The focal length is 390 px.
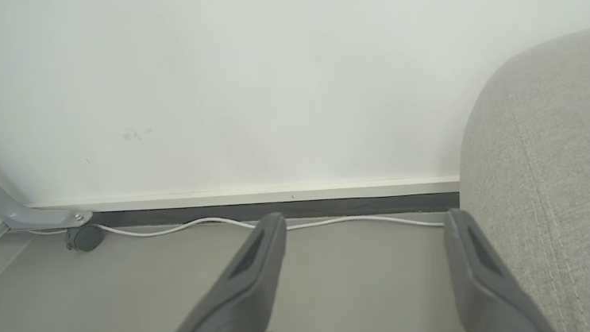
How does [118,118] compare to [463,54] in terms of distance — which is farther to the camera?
[118,118]

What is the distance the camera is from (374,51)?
1.803 feet

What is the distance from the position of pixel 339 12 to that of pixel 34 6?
0.46 m

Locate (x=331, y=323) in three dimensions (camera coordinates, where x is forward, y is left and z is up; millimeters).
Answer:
(572, -52, -236)

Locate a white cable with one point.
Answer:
(148, 234)

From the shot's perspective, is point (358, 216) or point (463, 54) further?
point (358, 216)

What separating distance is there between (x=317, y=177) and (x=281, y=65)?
0.730ft

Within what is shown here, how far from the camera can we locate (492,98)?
0.33 meters

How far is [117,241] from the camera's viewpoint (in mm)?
906

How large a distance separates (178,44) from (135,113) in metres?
0.18

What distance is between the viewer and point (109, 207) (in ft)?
2.97

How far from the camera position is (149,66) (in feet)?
2.17

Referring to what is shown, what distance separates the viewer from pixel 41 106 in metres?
0.78

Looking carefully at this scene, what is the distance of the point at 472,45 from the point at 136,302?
70.3 cm

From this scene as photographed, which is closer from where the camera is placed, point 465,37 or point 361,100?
point 465,37

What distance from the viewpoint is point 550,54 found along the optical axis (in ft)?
1.01

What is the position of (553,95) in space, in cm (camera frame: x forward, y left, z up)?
(25.5, -18.3, 5.2)

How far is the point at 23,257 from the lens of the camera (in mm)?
960
